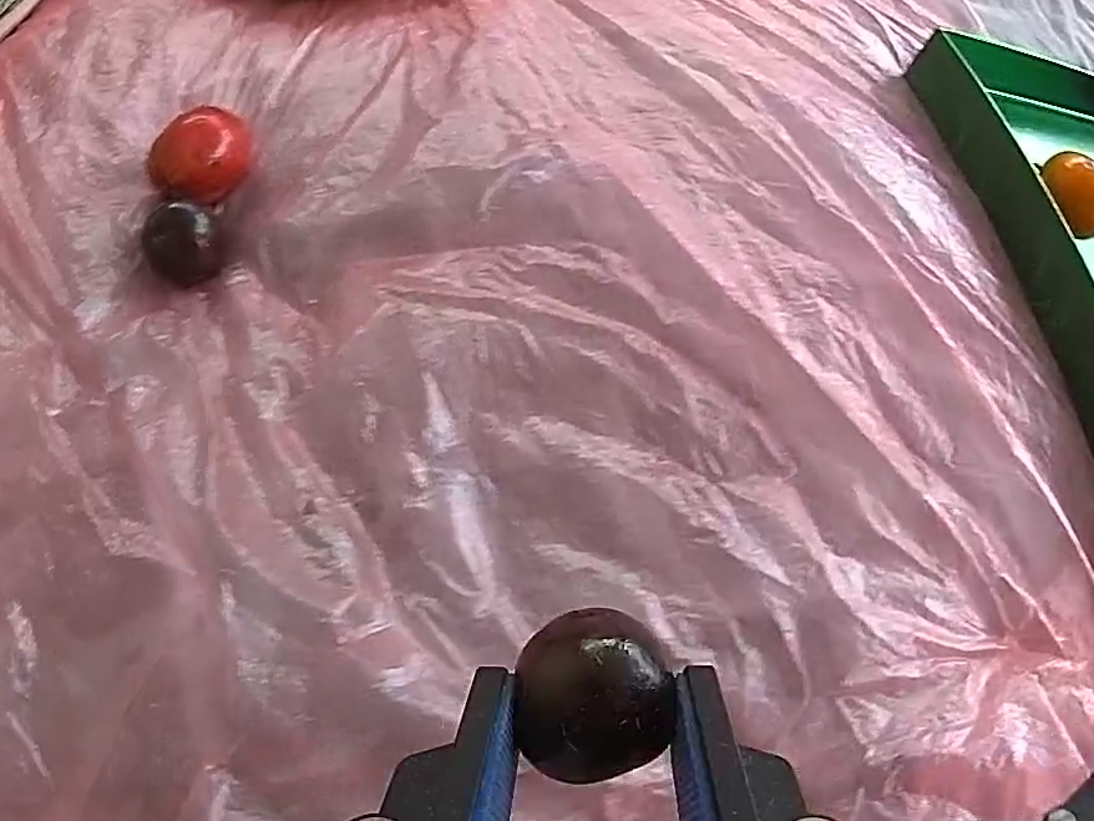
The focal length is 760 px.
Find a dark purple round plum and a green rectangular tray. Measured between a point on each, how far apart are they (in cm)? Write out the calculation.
Dark purple round plum: pixel (594, 710), depth ≈ 10.7 cm
Green rectangular tray: pixel (1021, 199), depth ≈ 26.4 cm
Offset in the image plane ≈ 23.7 cm
Depth offset = 26.4 - 10.7 = 15.7 cm
Distance = √(offset in the image plane² + depth offset²) = √(23.7² + 15.7²) = 28.4 cm
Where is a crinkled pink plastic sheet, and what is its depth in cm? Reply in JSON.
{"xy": [457, 426], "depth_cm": 19.8}
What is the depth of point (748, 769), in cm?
9.3
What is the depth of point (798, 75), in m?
0.27
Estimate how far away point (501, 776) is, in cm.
9.7
